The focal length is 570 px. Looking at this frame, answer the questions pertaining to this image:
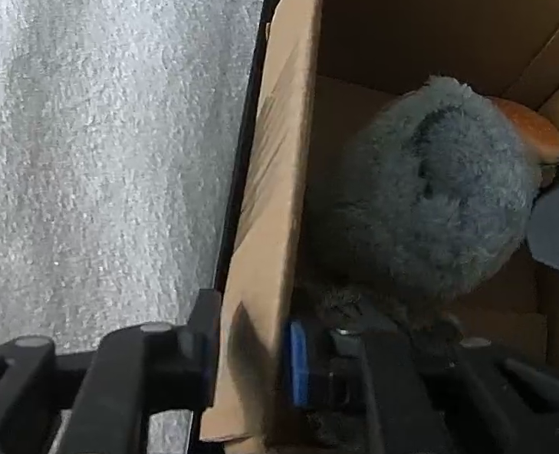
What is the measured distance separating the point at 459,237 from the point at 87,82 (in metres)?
0.19

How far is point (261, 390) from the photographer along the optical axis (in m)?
0.12

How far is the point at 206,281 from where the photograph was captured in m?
0.23

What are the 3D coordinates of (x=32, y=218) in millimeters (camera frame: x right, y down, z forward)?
(-106, -2, 229)

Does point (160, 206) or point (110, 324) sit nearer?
point (110, 324)

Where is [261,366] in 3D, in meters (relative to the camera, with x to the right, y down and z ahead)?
(-0.004, 0.032, 0.129)

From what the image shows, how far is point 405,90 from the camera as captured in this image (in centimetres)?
27.8

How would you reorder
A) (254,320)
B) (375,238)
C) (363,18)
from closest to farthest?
(254,320), (375,238), (363,18)

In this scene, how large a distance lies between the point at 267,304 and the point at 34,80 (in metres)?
0.19

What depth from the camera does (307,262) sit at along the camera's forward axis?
0.23 m

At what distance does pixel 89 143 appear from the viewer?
25.0cm

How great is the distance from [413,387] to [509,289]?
7.46 inches

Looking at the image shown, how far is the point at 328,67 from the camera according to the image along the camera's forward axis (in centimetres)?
27.1

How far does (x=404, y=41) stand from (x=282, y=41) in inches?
3.20

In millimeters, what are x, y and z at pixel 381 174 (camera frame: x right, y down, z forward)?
(36, -18, 198)

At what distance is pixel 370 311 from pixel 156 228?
0.10 meters

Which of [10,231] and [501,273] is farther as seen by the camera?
[501,273]

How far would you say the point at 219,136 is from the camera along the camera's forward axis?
10.35 inches

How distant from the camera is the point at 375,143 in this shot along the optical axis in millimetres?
200

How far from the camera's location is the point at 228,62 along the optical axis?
28.2cm

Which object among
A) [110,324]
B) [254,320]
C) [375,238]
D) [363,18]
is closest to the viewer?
[254,320]

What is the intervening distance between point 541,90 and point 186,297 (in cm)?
20.1

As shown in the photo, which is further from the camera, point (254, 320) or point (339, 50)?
point (339, 50)
